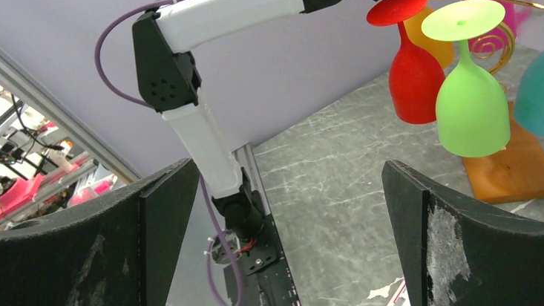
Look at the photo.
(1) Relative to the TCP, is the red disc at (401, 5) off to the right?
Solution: Yes
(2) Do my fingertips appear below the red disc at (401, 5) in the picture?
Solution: Yes
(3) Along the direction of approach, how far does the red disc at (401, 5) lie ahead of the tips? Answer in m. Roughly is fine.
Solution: 0.28m
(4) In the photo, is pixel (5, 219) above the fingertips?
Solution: No
